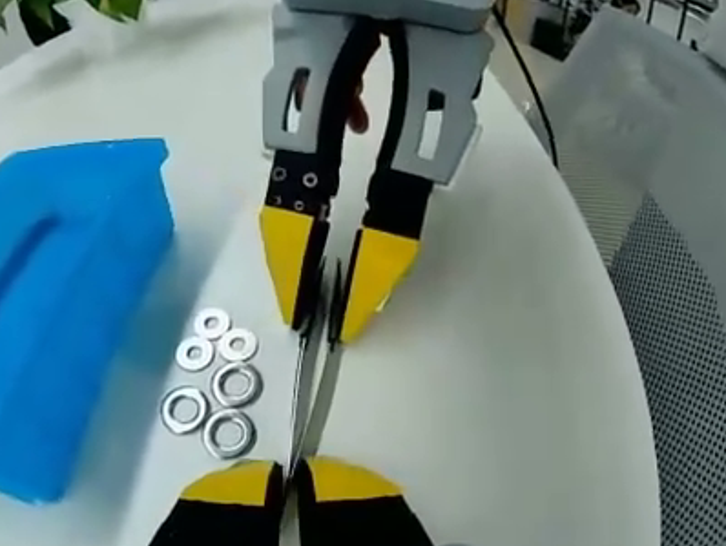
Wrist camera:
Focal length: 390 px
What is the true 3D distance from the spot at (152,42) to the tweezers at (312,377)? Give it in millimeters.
659 mm.

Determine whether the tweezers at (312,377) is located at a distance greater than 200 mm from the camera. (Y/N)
N.

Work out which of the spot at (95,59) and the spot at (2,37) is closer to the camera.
The spot at (95,59).

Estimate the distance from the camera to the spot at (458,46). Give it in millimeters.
122 mm.

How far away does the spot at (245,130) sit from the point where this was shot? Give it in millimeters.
271 mm.

